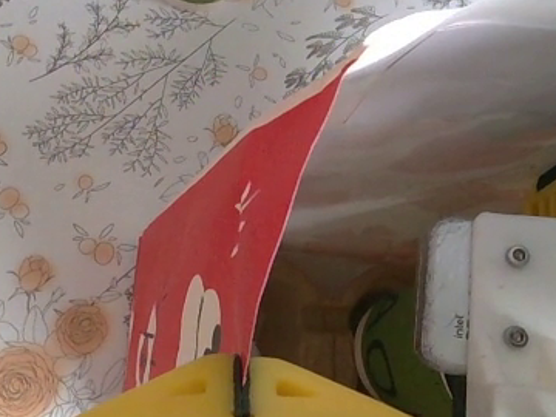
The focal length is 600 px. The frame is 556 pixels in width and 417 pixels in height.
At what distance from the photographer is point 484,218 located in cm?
16.4

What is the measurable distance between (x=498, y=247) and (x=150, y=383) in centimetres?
10.9

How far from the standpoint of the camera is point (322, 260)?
33.2cm

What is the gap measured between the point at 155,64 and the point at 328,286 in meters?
0.17

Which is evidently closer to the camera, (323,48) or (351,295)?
(351,295)

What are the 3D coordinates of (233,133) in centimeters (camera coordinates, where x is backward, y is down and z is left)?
(-37.5, -4.7, 2.8)

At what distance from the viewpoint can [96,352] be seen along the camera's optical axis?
0.32m

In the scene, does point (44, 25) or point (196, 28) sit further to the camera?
point (196, 28)

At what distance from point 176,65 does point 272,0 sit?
0.282ft

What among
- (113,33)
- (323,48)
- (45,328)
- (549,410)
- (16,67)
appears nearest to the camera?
(549,410)

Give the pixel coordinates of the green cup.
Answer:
(386,355)

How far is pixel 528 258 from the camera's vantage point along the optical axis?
15.8 centimetres

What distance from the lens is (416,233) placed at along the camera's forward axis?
298 millimetres

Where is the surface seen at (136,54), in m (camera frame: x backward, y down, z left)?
(-0.366, -0.096, 0.088)

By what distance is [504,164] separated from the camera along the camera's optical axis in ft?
0.77

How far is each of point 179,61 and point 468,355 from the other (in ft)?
0.91

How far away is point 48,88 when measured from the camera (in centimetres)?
34.4

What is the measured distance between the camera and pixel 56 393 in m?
0.31
